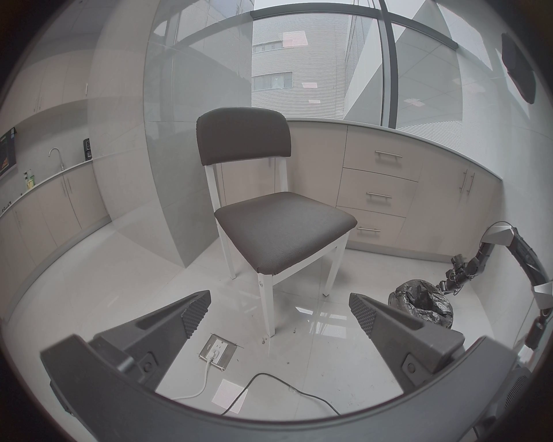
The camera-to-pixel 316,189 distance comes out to 833 millimeters.
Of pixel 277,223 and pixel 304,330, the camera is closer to pixel 277,223.
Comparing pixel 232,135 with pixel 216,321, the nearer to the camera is pixel 232,135.
